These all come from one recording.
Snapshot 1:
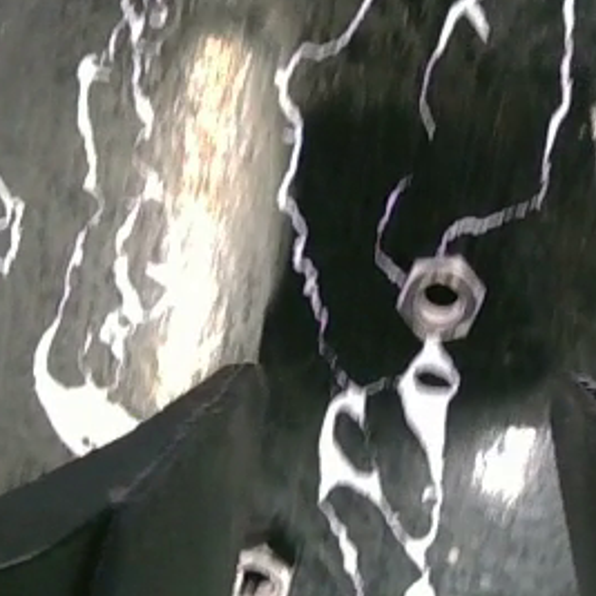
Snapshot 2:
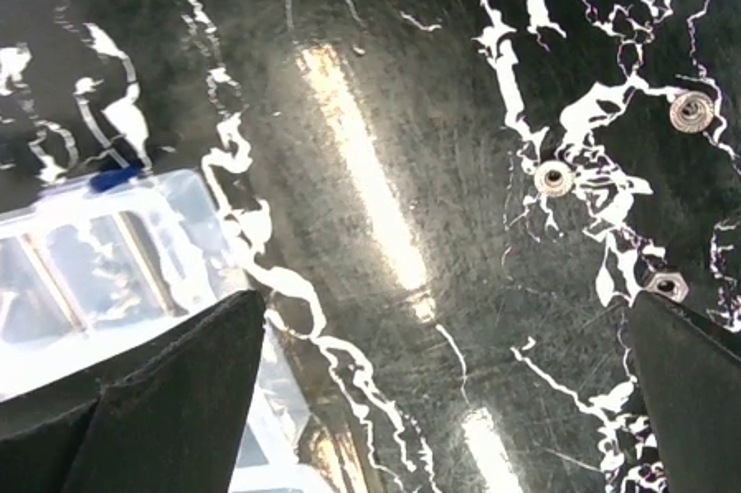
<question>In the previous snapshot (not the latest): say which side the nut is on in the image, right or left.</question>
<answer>Right.</answer>
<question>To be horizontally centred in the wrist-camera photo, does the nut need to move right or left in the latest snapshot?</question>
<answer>Left.</answer>
